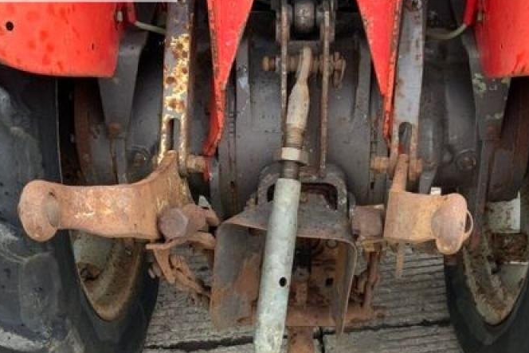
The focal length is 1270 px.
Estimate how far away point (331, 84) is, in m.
2.13
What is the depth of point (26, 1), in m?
1.83
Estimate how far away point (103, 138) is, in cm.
220.4
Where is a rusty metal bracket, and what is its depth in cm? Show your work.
Position in the image: (106, 205)
Opposite edges: (20, 217), (189, 194)
Apparent size = sqrt((189 - 20)**2 + (217 - 194)**2) = 171 px
Physical size ~ 24.8 cm
Distance from the camera = focal length * physical size / apparent size = 1270 * 24.8 / 171 = 184.2 cm
